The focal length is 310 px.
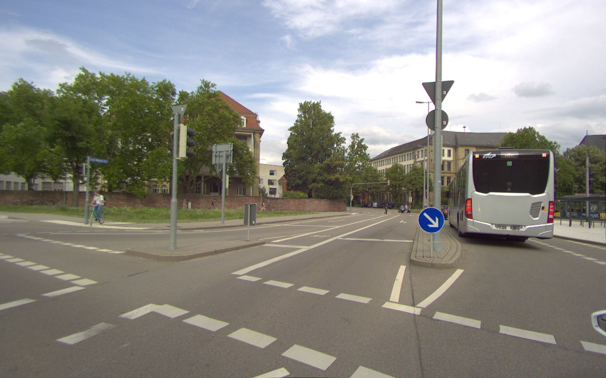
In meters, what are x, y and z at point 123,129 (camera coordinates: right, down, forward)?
(-27.22, -8.81, 46.44)

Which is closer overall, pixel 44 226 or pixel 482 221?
pixel 482 221

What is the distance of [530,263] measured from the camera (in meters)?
7.15

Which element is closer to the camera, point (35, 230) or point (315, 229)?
point (35, 230)

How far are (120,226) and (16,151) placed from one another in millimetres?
41089

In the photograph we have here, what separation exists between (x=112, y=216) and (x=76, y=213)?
153 inches

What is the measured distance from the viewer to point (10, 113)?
41.8 metres

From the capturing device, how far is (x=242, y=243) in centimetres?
968

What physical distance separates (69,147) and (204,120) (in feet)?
61.9

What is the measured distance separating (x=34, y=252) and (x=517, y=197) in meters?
13.6

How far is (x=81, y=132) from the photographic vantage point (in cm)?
2761

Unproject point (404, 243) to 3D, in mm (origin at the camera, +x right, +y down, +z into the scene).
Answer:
(3263, 1646, 10230)

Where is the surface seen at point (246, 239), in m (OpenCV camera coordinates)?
(-1.96, 1.53, 10.30)

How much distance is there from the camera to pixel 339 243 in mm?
10184

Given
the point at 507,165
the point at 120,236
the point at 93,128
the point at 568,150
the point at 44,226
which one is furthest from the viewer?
the point at 568,150

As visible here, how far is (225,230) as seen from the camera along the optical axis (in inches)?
589

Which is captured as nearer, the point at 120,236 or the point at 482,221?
the point at 482,221

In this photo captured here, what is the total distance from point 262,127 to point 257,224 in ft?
148

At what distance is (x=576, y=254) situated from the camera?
8973 millimetres

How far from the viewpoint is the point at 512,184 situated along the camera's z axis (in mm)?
10064

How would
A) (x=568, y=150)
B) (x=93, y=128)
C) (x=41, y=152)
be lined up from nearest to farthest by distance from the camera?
(x=93, y=128)
(x=41, y=152)
(x=568, y=150)

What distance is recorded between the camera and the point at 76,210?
21133mm

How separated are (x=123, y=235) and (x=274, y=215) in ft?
56.8
